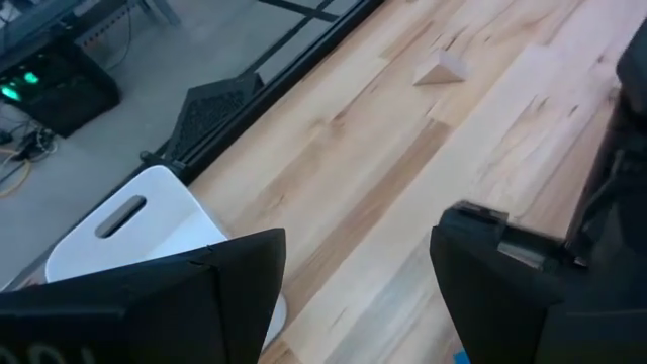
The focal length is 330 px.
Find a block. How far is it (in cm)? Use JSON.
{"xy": [441, 69], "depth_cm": 37.0}
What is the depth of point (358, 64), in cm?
44.4
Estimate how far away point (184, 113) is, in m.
0.961
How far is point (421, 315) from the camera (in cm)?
26.1
